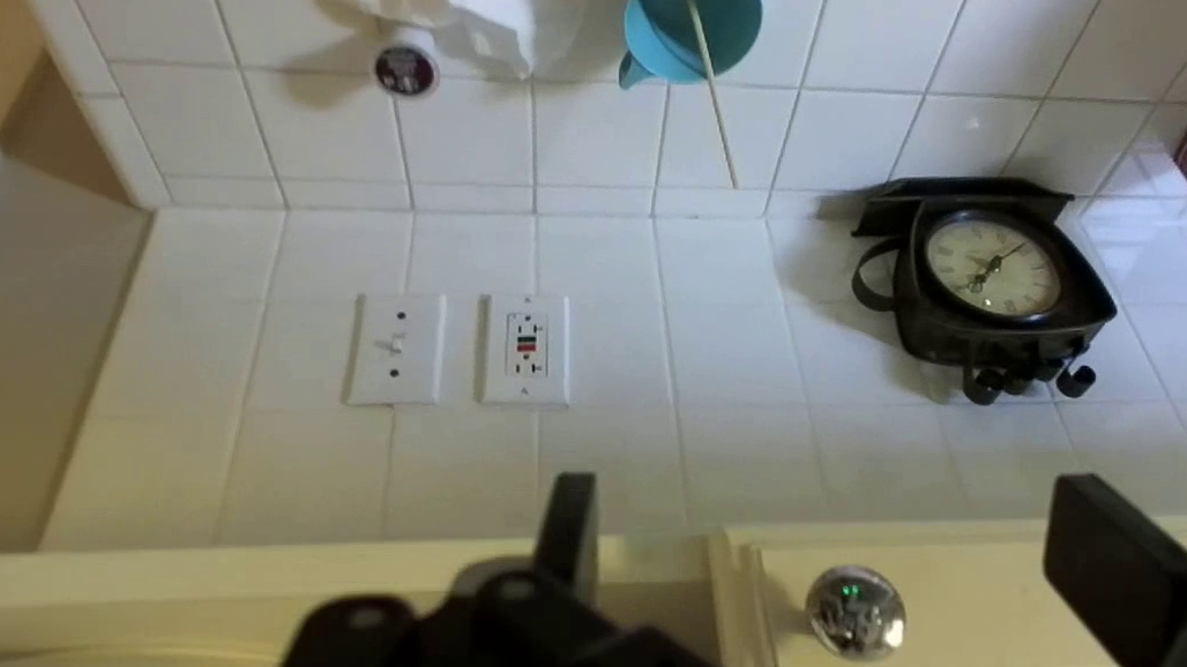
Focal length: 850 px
### What's the minimum gripper opening that fits around the round metal knob, in inches? Return JSON.
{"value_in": 1.2}

### From this vantage point, how far off is the round metal knob, in inches? Return JSON.
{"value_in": 10.0}

